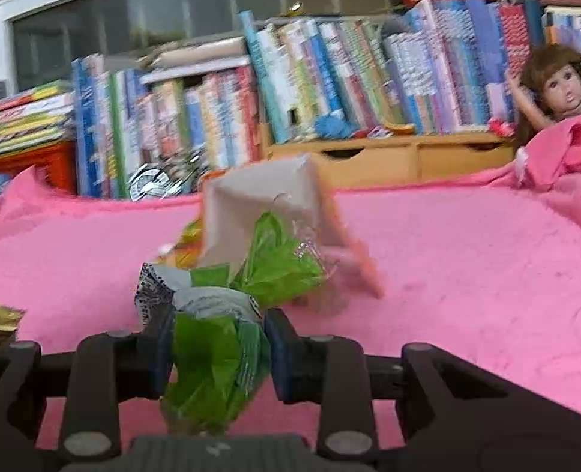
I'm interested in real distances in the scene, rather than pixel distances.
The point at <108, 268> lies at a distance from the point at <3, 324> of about 26.5 centimeters.
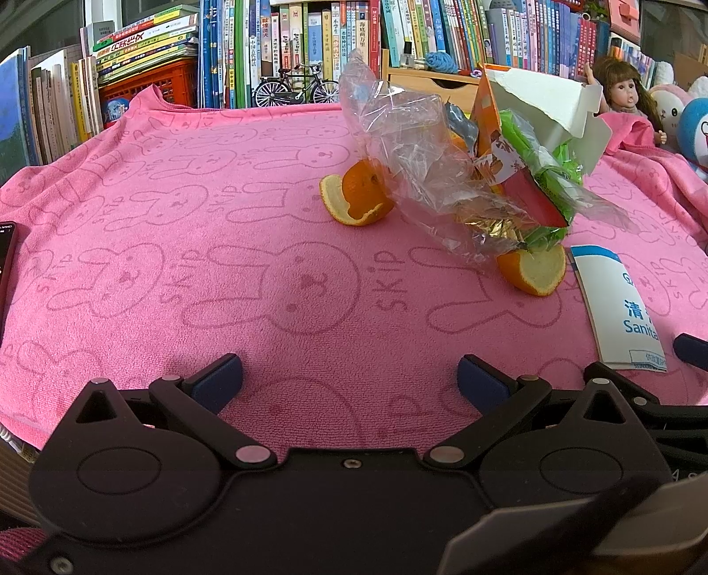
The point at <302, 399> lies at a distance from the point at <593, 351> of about 17.0 centimeters.
